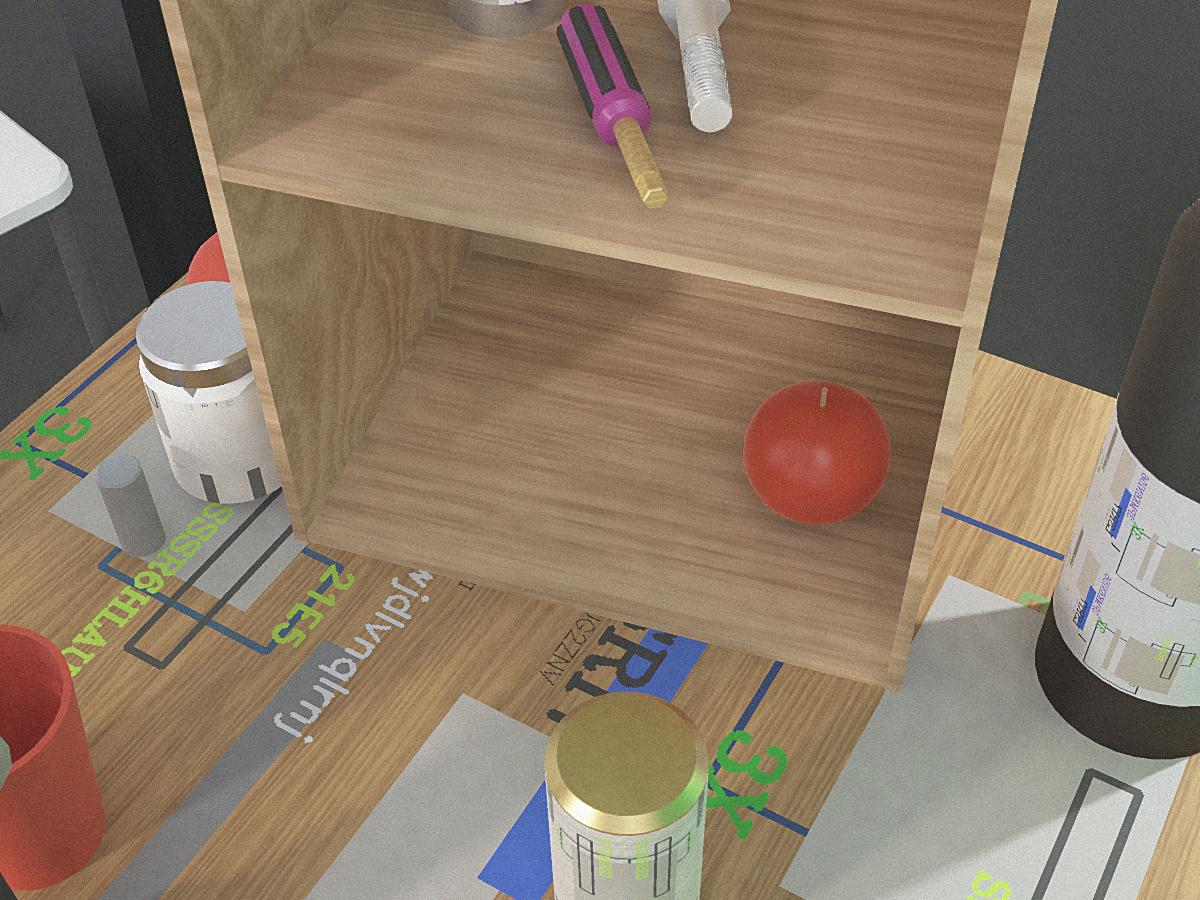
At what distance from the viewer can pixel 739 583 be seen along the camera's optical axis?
695 mm

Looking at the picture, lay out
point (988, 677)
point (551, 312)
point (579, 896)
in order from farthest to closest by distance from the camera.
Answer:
1. point (551, 312)
2. point (988, 677)
3. point (579, 896)

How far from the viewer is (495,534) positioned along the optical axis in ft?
2.354

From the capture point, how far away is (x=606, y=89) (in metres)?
0.557

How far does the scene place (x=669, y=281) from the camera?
0.831 metres

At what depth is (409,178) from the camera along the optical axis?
0.558m

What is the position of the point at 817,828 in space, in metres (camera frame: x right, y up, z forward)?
(0.088, -0.154, 0.618)

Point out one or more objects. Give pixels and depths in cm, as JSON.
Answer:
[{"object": "screwdriver", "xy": [611, 93], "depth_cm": 55.6}, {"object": "bolt", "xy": [701, 58], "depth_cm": 57.3}]

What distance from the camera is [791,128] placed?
1.888 feet

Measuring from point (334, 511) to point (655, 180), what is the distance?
277 mm

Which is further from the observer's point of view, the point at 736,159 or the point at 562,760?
the point at 736,159

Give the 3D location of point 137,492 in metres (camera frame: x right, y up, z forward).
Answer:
(-0.210, -0.019, 0.691)

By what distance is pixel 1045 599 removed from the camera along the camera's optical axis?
69.5cm

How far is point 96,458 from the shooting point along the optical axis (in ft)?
2.508

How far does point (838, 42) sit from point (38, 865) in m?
0.453

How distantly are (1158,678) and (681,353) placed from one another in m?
0.303

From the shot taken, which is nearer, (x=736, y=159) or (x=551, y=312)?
(x=736, y=159)

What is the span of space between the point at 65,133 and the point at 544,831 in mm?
2131
